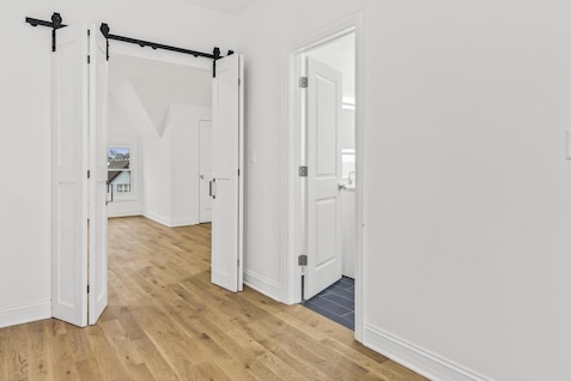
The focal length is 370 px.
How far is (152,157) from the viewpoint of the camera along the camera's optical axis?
7390 mm

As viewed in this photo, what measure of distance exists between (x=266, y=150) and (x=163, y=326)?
162cm

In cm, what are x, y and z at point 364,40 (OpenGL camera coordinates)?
(50, 96, -229)

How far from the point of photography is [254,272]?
3486 millimetres

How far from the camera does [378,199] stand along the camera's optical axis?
7.45 ft

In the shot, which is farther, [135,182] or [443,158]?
[135,182]

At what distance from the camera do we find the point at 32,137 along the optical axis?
8.90 feet

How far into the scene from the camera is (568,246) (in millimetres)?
1516

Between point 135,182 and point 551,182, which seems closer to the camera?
point 551,182

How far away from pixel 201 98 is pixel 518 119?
5742 mm

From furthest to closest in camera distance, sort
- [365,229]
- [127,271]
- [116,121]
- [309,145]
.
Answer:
[116,121], [127,271], [309,145], [365,229]

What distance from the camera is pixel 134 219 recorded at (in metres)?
7.46

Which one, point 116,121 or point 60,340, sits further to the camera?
point 116,121

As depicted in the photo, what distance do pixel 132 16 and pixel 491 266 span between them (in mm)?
3229

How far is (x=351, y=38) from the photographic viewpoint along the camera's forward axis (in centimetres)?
424

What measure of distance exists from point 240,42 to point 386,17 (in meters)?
1.86

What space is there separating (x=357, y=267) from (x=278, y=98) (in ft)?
5.09

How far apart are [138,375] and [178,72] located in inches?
182

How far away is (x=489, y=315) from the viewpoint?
70.2 inches

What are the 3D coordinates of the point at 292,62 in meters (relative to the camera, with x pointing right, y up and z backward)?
(0.06, 1.05, -2.96)

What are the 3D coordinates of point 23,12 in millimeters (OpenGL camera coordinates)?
(-1904, 1295, -2626)

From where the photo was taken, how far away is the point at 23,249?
8.99 ft

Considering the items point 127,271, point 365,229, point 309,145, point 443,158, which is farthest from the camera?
point 127,271
